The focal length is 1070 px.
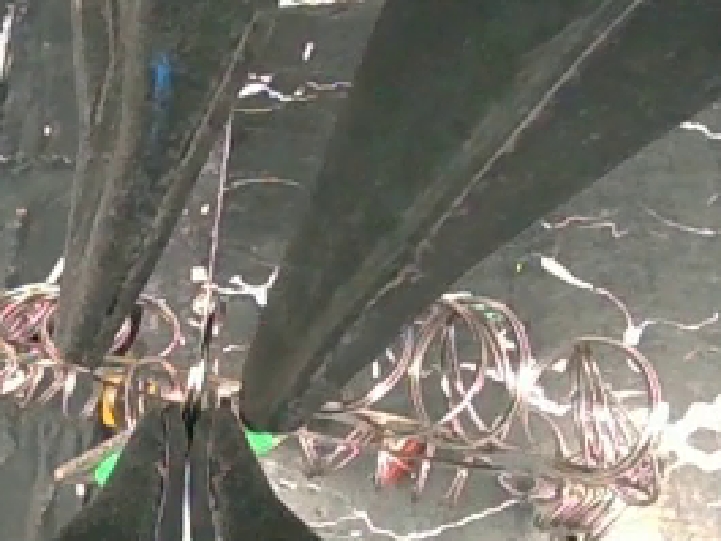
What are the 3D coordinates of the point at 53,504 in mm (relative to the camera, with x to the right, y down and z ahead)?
(-112, 86, 378)

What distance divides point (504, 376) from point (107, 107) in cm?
26.3

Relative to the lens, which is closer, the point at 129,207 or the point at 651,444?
the point at 129,207

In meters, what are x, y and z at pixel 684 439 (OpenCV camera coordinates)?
(0.104, 0.055, 0.366)

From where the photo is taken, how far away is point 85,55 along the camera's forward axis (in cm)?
13.5

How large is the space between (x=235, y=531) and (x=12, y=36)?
0.371 metres

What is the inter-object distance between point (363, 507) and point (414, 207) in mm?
268

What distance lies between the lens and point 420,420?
0.373m

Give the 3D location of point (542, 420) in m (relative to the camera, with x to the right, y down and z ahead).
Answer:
(0.060, 0.050, 0.370)

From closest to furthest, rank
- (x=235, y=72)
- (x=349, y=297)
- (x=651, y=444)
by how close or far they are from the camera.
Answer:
(x=235, y=72)
(x=349, y=297)
(x=651, y=444)

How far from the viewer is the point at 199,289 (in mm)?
392

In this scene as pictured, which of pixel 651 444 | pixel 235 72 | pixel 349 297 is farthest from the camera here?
pixel 651 444

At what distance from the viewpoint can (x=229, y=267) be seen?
39.2 centimetres

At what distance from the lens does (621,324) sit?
0.375 metres

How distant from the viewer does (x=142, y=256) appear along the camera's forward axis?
4.63 inches

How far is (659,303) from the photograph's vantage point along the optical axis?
37.6cm

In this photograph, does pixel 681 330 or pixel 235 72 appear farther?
pixel 681 330

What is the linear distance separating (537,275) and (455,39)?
0.269 m

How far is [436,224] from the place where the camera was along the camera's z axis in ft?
0.377

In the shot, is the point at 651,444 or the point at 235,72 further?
the point at 651,444

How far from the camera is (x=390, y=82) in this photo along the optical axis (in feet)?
0.427

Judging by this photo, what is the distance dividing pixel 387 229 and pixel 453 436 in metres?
0.260

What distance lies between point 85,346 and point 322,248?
0.032 m
